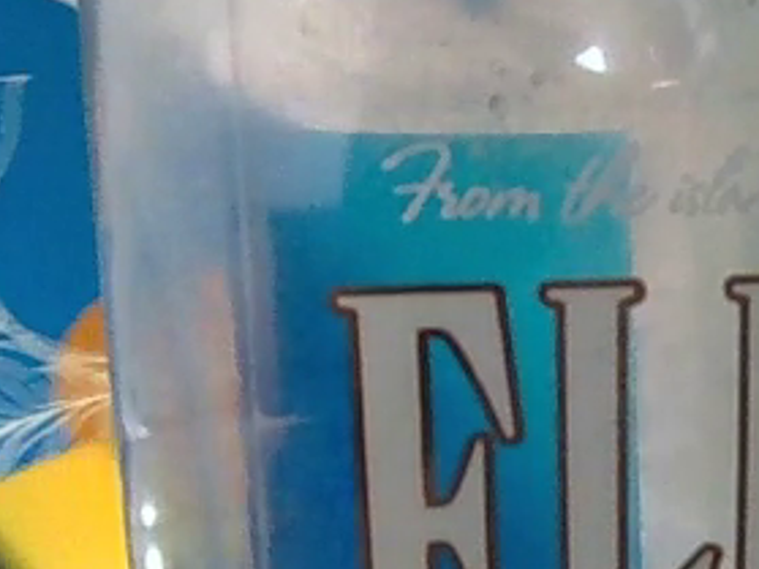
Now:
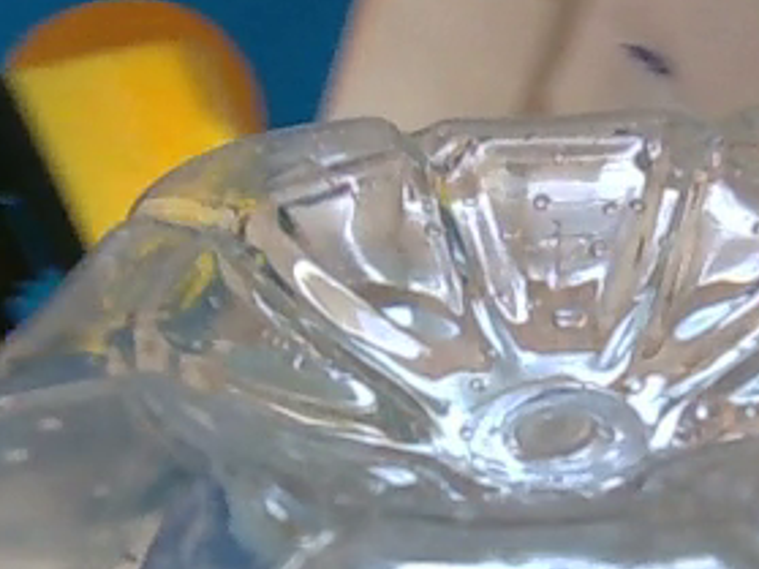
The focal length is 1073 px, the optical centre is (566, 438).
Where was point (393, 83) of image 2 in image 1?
hidden
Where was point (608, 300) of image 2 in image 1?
out of view
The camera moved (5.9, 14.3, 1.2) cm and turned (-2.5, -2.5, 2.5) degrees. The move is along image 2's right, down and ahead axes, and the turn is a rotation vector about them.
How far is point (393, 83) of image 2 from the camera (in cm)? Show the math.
Match in image 1: hidden, so can't triangulate
Depth by eye ≈ 75.1 cm
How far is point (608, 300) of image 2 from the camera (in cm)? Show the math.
Match in image 1: out of view, so can't triangulate
Depth by eye ≈ 8.7 cm
